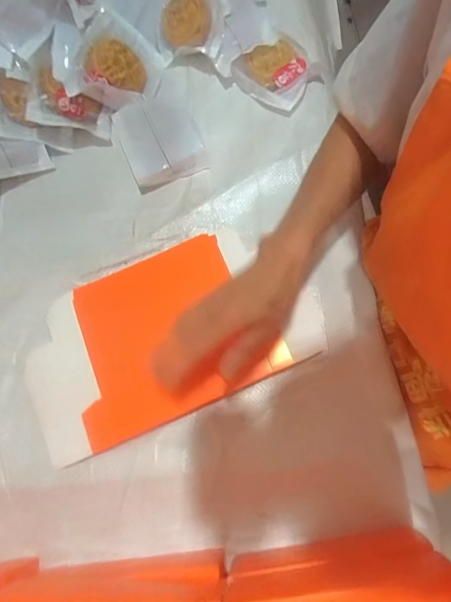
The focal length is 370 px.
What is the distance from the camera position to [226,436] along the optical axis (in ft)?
1.244

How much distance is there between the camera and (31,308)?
45.3 centimetres

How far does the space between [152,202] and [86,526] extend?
35.4cm

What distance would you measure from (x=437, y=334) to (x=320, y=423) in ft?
0.605

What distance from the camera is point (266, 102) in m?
0.497

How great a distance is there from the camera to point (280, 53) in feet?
1.604

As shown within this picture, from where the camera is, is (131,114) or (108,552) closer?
(108,552)

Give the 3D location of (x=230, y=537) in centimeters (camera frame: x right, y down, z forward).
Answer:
(1.0, 22.5, 34.9)

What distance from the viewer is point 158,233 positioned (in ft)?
1.518

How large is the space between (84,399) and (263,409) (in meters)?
0.181

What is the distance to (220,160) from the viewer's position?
48.2 cm

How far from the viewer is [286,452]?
14.62 inches

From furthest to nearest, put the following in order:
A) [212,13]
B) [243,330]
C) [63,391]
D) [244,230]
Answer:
[212,13] → [244,230] → [63,391] → [243,330]

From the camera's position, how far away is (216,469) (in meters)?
0.372

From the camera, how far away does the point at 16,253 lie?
489 millimetres

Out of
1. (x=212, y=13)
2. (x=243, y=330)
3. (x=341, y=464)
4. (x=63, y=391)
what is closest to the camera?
(x=243, y=330)

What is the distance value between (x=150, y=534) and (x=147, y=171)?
0.387m

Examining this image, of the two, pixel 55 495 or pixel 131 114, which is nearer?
pixel 55 495

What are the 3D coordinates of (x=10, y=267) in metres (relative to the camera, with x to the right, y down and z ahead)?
(-0.235, -0.035, 0.481)

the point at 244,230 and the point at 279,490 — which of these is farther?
the point at 244,230

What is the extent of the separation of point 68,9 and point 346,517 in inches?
25.51

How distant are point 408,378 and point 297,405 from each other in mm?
117

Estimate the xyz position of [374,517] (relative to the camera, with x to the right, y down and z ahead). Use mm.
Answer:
(147, 210, 332)
